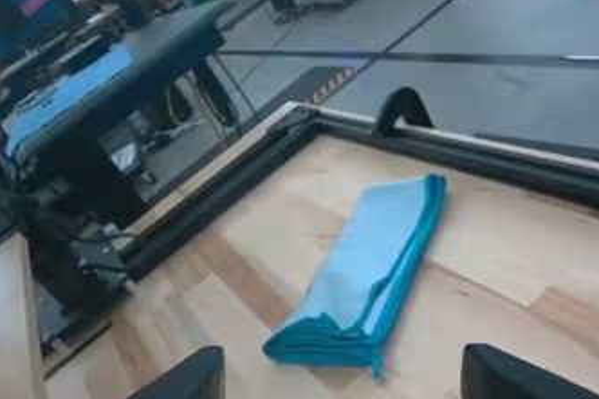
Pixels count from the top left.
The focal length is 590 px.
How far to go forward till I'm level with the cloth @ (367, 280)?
Roughly 34.3cm
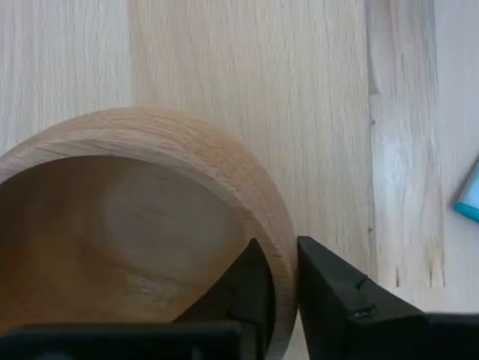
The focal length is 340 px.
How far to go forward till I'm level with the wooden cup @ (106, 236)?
Roughly 2.1cm
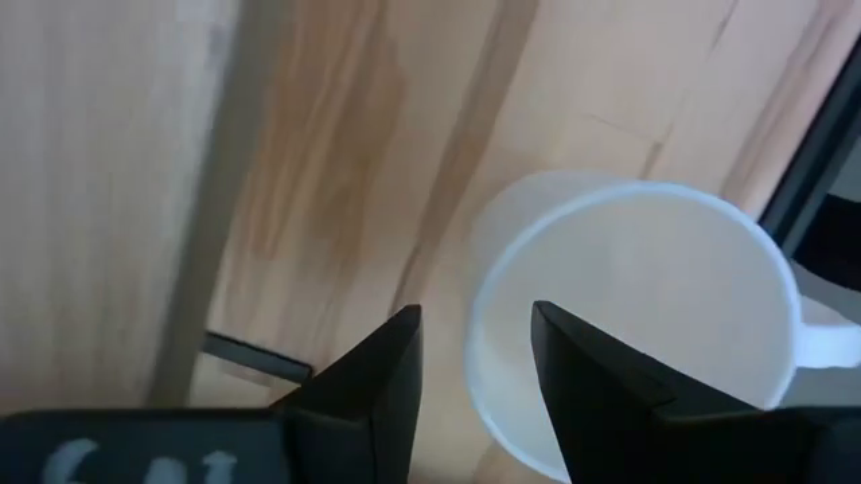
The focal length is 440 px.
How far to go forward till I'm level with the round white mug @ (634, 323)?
Roughly 7.6cm
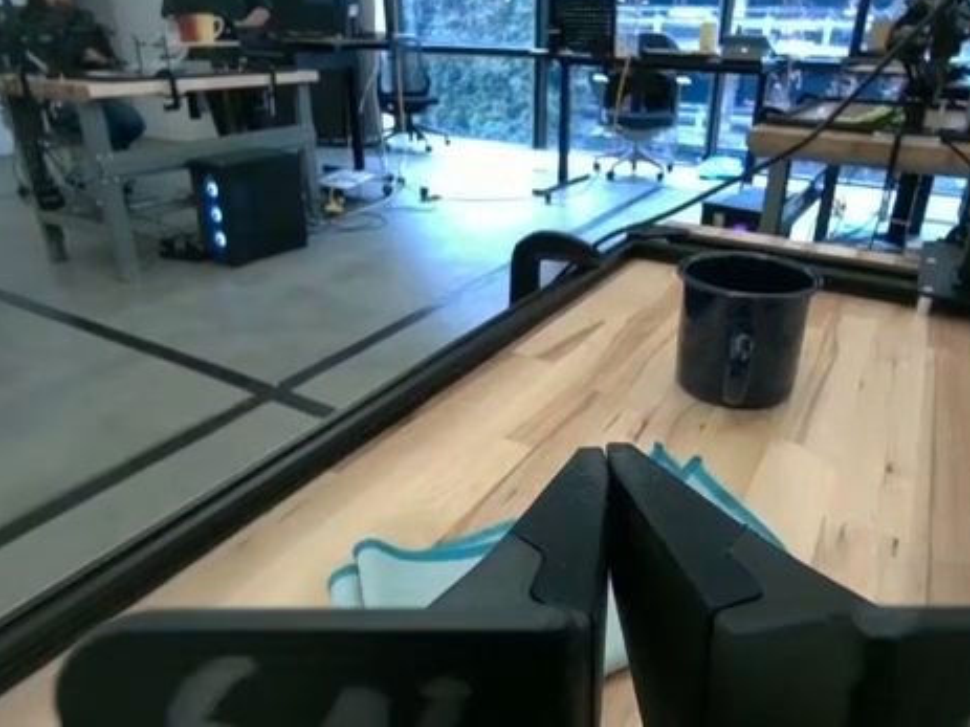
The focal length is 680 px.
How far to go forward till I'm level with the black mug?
Roughly 35.0cm
